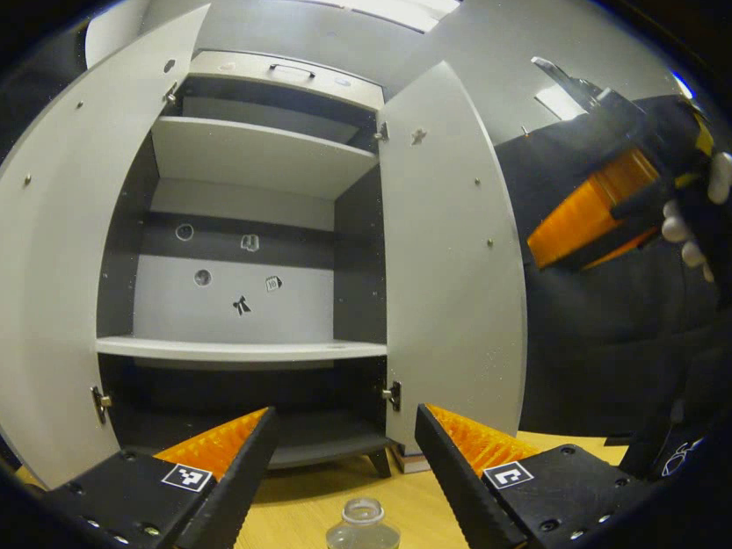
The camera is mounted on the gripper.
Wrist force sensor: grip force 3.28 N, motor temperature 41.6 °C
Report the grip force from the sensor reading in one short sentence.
The grip force is 3.28 N.

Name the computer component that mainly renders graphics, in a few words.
The graphics processing unit (GPU)

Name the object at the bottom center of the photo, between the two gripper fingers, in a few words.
A clear bottle

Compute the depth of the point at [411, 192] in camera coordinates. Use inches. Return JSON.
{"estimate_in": 17.6}

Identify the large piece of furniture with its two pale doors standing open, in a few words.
A cabinet with shelves

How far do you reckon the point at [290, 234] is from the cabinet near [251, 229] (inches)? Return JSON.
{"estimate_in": 3.9}

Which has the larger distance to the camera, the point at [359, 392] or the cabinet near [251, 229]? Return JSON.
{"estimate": "cabinet near [251, 229]"}

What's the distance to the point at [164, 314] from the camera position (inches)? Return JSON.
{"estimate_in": 18.8}

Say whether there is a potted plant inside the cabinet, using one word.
No

